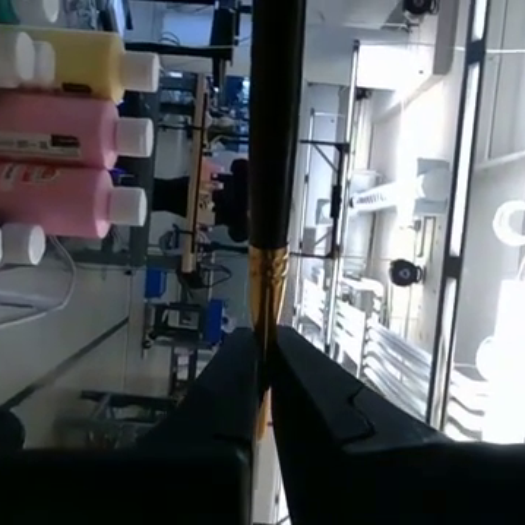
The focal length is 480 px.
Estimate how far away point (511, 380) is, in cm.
160.6
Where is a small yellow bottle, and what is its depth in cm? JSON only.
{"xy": [103, 70], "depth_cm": 32.5}
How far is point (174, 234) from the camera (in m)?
3.451
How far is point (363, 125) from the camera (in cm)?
290.0
